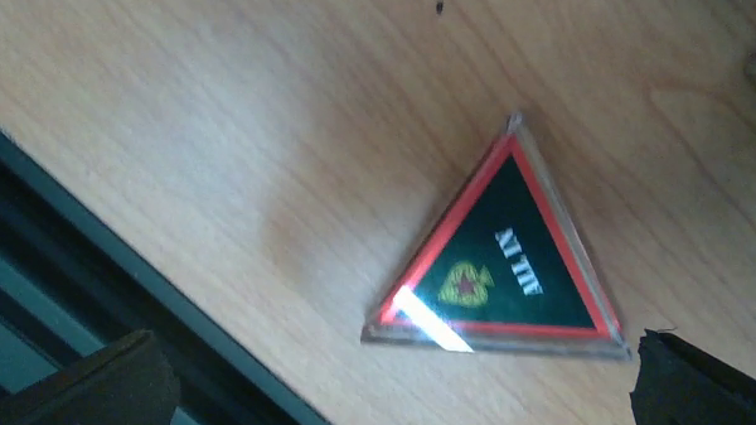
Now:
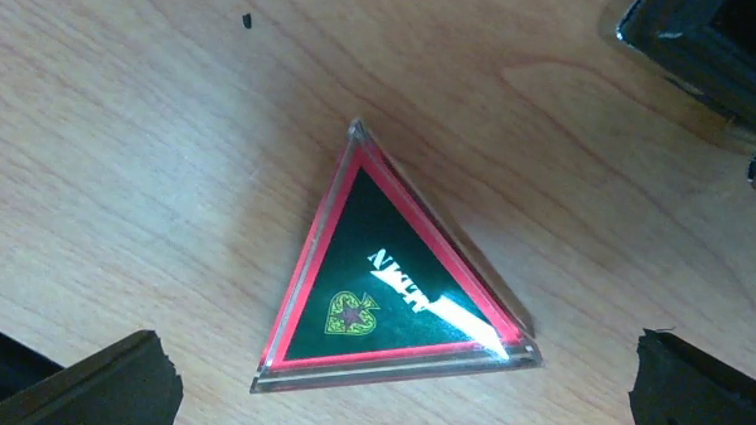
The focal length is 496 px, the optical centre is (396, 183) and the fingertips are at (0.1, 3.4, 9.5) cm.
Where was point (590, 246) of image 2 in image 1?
[690, 262]
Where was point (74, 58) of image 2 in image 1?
[275, 12]
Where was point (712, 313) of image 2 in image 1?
out of view
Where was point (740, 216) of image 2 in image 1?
out of view
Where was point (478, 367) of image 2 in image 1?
[568, 355]
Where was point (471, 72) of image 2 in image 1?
[623, 87]
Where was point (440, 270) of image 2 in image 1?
[557, 260]
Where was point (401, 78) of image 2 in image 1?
[560, 82]
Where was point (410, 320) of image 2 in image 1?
[518, 301]
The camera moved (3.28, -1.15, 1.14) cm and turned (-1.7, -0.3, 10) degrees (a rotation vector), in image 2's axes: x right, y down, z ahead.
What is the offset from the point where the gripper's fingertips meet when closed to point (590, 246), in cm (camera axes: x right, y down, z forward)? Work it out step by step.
In image 1: (690, 262)
Lens distortion: small
Without the rotation = (690, 262) rotated by (1.7, 0.3, -10) degrees = (701, 195)
Disparity in x = 701 − 590 = 111 px
Pixels from centre = 701 − 396 = 305 px
Depth = (focal length × move right − pixels from centre × move ahead) / disparity = (496 × 3.28 − 305 × 1.14) / 111 = (1626.88 − 347.7) / 111 = 1279.18 / 111 = 11.5 cm
Right of the camera = (x − centre x) × depth / focal length = (590 − 396) × 11.5 / 496 = 4.5 cm
Down from the camera = (y − centre y) × depth / focal length = (246 − 183) × 11.5 / 496 = 1.5 cm
Offset = (right, down, depth) − fingertips = (4.5, 1.5, 11.5) − (0.1, 3.4, 9.5) = (4.4, -1.9, 2.0) cm
Between the fingers? no
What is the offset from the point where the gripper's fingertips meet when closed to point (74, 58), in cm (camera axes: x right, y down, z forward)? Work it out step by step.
In image 1: (275, 12)
Lens distortion: small
Without the rotation = (275, 12) rotated by (1.7, 0.3, -10) degrees = (247, 19)
Disparity in x = 247 − 74 = 173 px
Pixels from centre = 247 − 396 = -149 px
Depth = (focal length × move right − pixels from centre × move ahead) / disparity = (496 × 3.28 − (-149) × 1.14) / 173 = (1626.88 − (-169.86)) / 173 = 1796.74 / 173 = 10.4 cm
Right of the camera = (x − centre x) × depth / focal length = (74 − 396) × 10.4 / 496 = -6.8 cm
Down from the camera = (y − centre y) × depth / focal length = (58 − 183) × 10.4 / 496 = -2.6 cm
Offset = (right, down, depth) − fingertips = (-6.8, -2.6, 10.4) − (0.1, 3.4, 9.5) = (-6.9, -6.0, 0.9) cm
Between the fingers? no
